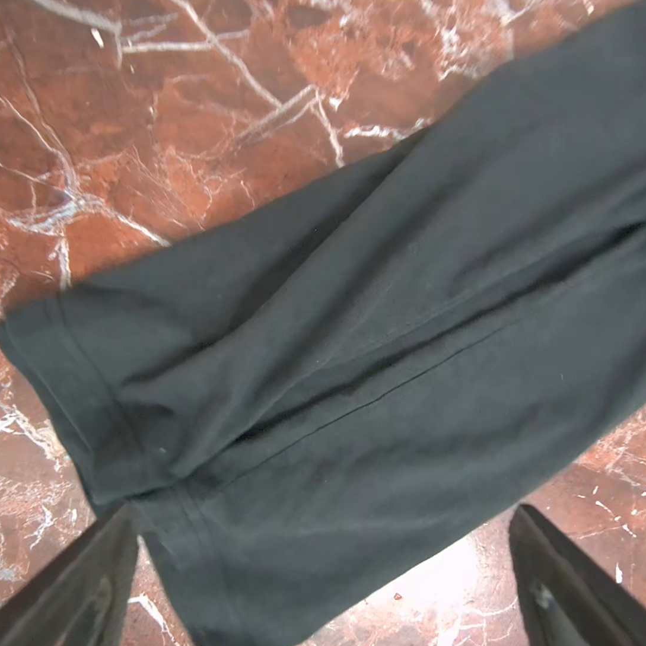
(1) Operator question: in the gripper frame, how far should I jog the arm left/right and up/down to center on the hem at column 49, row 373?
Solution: left: 148 mm / down: 41 mm
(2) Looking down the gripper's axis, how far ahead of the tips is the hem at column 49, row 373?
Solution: 117 mm
